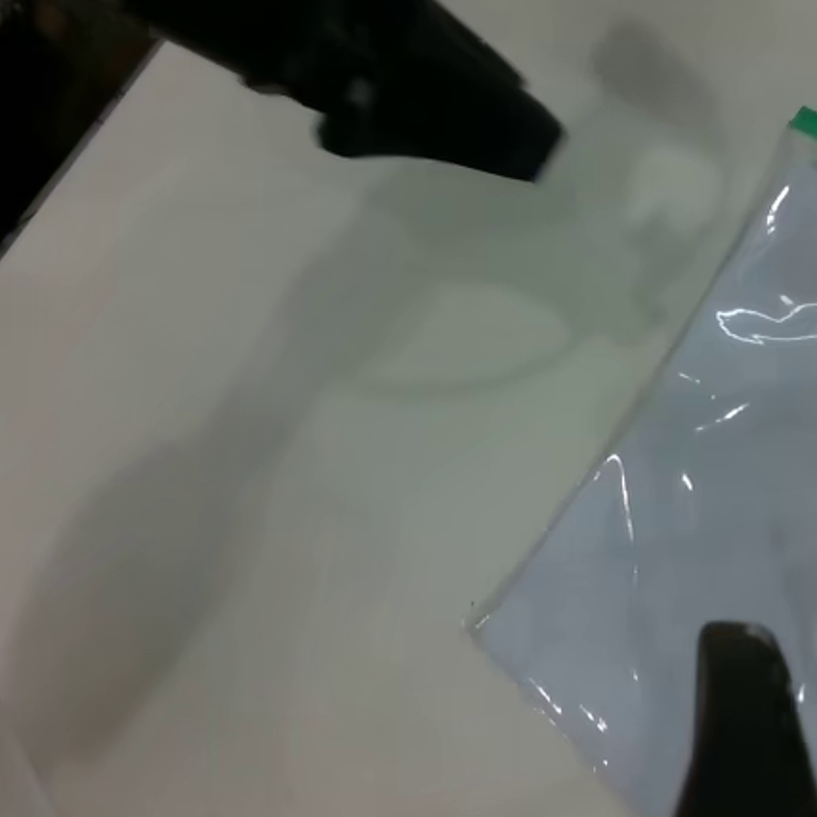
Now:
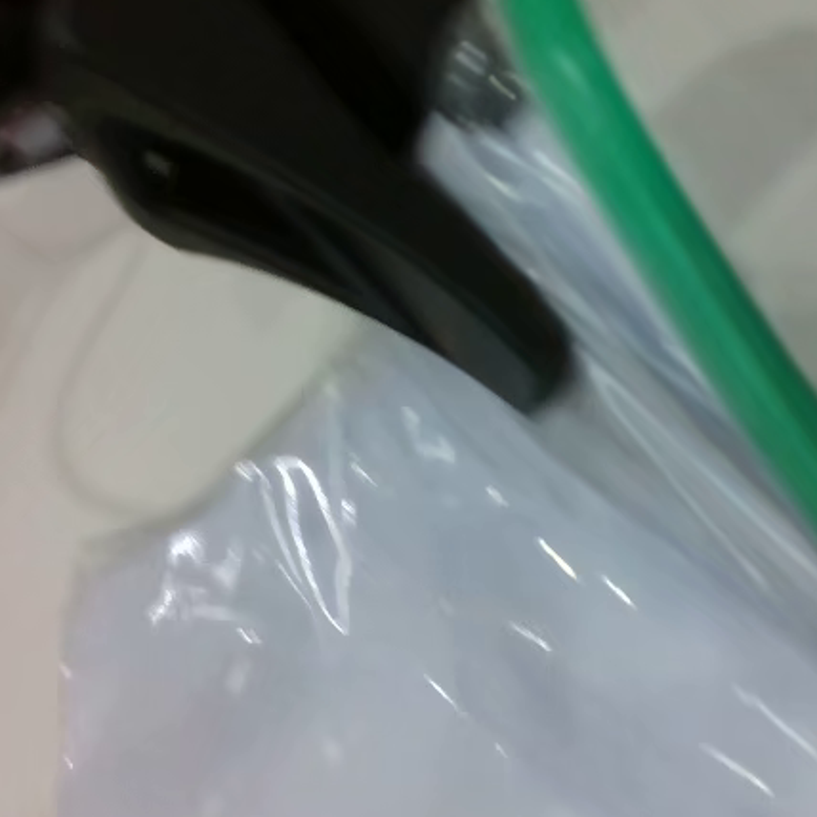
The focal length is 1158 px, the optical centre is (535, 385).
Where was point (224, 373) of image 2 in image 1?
[562, 419]
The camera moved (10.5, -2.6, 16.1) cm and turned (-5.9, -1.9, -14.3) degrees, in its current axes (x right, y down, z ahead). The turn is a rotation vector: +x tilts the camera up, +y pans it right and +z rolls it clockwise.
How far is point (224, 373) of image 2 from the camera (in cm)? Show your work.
Match in image 1: (562, 419)
Lens distortion: small
With the camera's turn undone = (562, 419) rotated by (5.9, 1.9, 14.3) degrees = (606, 311)
Shift in x = 606 - 224 = 382 px
Pixels from centre = 606 - 535 = 71 px
Depth = (focal length * move right - pixels from centre * move ahead) / shift = (1158 * 10.5 - 71 * 16.1) / 382 = (12159 - 1143.1) / 382 = 11015.9 / 382 = 28.8 cm
